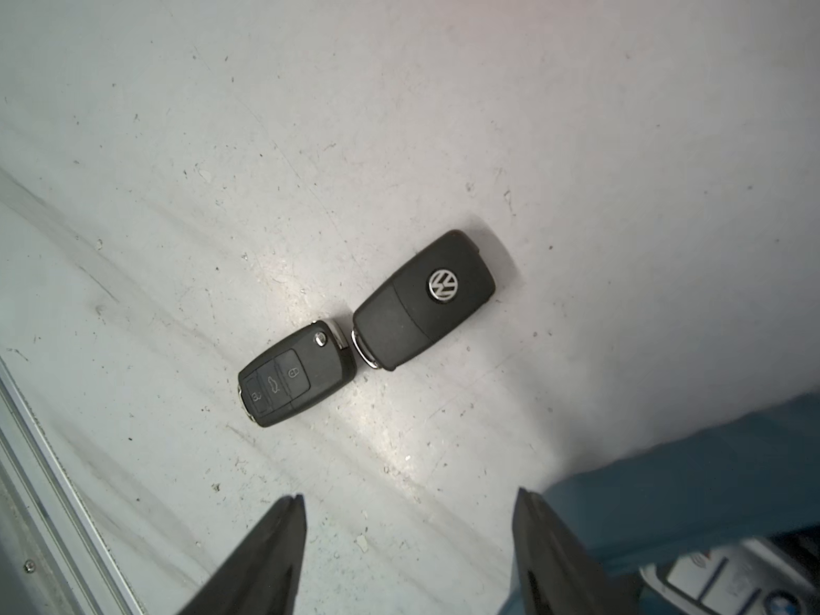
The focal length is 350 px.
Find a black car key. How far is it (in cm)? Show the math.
Pixel: (437, 289)
Opposite edges: (359, 351), (479, 256)
Apparent span = sqrt((479 - 359)^2 + (351 - 256)^2) = 153 px
Physical span: about 6.7 cm
Distance = focal length * physical span / apparent span = 350 * 6.7 / 153 = 15.3 cm
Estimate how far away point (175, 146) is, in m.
0.195
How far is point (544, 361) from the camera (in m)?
0.154
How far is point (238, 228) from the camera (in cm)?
18.8
